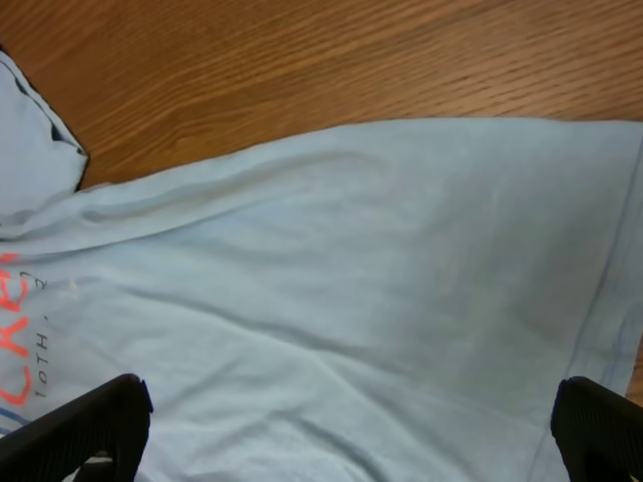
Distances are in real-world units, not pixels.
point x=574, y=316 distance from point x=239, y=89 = 0.239 m.
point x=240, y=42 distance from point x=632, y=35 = 0.217 m.
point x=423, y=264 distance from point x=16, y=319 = 0.379 m.
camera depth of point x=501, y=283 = 0.229 m.
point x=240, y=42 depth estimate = 0.279 m.
